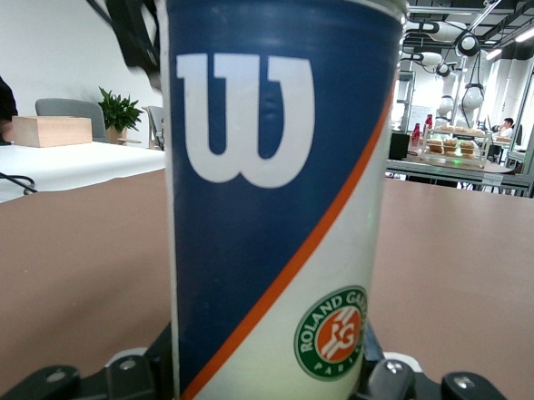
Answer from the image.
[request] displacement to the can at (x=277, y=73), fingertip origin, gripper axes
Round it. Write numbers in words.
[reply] one centimetre right, ten centimetres up, nine centimetres back
